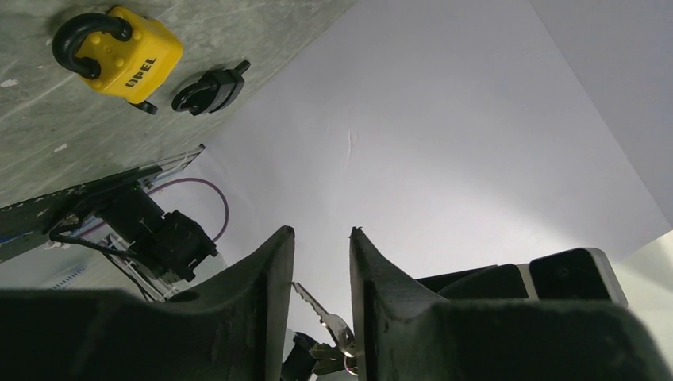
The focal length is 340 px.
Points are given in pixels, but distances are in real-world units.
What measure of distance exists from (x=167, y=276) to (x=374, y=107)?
1.669 feet

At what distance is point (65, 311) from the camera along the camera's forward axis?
0.034 metres

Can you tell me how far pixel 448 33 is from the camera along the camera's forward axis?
2.320 ft

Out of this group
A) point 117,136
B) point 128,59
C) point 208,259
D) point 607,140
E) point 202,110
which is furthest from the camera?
point 607,140

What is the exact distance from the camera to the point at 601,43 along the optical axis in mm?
630

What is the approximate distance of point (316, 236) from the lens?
0.795 meters

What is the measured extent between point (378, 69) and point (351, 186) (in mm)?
257

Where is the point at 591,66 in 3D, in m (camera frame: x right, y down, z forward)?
(0.522, -0.258, 0.691)

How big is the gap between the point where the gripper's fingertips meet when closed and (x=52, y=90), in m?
0.179

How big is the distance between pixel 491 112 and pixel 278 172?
48.8 cm

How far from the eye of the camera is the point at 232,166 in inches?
29.59

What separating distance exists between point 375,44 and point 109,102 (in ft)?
1.865

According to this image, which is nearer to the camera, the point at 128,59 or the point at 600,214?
the point at 128,59

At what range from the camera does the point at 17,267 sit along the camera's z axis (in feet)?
1.408

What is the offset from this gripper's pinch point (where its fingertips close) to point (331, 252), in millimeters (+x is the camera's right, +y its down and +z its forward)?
(-4, 122, 657)

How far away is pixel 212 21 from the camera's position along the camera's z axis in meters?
0.269

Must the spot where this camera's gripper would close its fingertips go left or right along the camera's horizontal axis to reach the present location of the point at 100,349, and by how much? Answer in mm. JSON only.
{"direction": "left", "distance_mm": 16}

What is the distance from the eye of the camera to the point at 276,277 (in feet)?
0.328

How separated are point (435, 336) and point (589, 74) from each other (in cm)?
89.5

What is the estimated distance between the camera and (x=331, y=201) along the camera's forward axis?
77.8 cm

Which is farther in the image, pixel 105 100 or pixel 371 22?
pixel 371 22

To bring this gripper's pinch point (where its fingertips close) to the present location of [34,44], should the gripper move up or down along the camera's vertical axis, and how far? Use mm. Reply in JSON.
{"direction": "up", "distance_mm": 86}

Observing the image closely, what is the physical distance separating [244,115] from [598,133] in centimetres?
79.3

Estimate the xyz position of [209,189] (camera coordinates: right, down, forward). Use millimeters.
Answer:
(-280, -7, 762)

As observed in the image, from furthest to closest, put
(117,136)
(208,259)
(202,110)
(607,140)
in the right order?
(607,140) > (208,259) > (202,110) > (117,136)

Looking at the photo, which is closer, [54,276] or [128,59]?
[128,59]

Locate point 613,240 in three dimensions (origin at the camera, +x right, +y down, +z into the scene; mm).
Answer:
(683, 117, 831)
